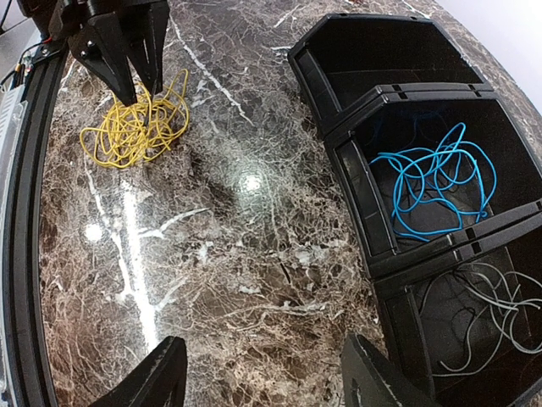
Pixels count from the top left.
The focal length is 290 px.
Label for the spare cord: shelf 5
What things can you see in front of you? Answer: I can see black bins, bundles of yellow, blue and grey cable, and black robot grippers over a brown marbled surface.
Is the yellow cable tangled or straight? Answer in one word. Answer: Tangled
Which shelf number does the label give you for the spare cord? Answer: Shelf 5
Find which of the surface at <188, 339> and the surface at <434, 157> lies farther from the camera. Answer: the surface at <434, 157>
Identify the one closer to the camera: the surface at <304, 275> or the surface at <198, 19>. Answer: the surface at <304, 275>
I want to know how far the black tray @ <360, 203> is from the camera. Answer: 21 cm
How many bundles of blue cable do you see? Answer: Just one.
